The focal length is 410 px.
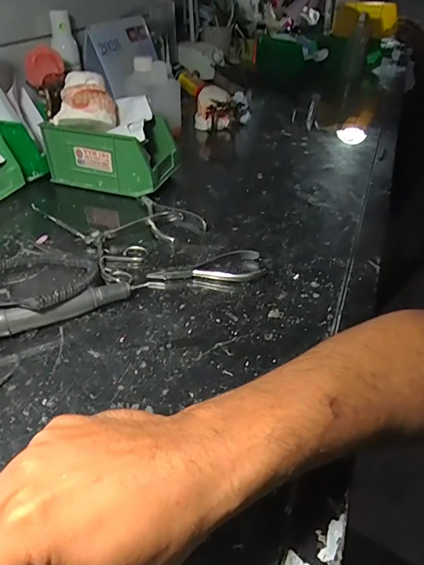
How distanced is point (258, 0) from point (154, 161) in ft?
6.095

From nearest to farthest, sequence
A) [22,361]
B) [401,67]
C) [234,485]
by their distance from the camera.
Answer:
[234,485], [22,361], [401,67]

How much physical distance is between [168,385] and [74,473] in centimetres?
17.4

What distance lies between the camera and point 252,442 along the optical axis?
0.663 ft

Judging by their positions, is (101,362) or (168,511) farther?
(101,362)

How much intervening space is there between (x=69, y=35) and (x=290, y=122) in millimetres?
833

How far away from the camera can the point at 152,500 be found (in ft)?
0.557

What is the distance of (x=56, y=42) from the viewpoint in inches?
30.92

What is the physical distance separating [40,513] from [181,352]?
0.219 meters

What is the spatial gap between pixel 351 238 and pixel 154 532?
430mm

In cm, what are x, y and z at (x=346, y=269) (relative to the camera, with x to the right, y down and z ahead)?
(15.1, -1.4, 46.4)

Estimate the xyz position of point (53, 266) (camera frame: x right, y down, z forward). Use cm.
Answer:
(-17.6, -1.8, 45.8)

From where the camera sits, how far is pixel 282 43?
1343mm

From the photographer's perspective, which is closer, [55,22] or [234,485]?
[234,485]

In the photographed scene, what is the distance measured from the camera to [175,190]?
66.1 cm

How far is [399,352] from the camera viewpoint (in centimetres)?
26.8

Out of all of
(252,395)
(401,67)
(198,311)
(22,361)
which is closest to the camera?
(252,395)

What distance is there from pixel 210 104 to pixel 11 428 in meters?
0.695

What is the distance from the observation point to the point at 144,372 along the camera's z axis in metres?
0.349

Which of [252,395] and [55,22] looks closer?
[252,395]

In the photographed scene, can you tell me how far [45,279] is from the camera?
443 mm

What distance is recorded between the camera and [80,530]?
15.3 centimetres

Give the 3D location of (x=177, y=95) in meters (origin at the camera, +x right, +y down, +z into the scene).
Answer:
(-0.063, -0.346, 0.766)
